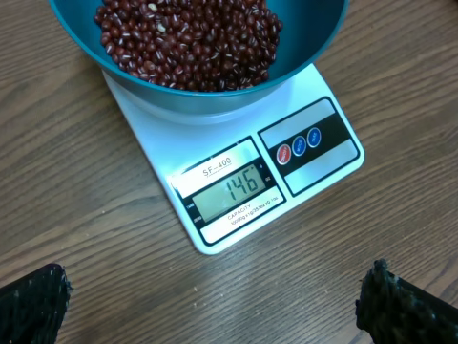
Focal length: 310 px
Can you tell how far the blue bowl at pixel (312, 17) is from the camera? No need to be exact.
20 cm.
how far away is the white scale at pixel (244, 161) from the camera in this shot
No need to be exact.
23 cm.
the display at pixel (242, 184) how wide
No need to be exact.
2 cm.
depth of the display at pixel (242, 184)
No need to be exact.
23 cm.
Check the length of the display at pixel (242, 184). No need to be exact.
5 cm.
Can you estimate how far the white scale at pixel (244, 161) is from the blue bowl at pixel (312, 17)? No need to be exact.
11 cm.
